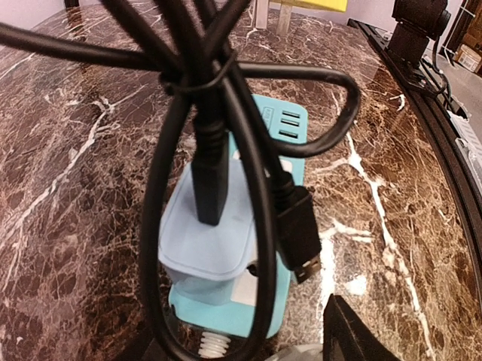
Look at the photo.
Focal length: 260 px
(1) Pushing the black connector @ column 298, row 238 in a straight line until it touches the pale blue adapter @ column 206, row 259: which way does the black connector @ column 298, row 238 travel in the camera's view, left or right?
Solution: left
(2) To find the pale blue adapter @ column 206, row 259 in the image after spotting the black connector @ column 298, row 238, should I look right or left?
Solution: left
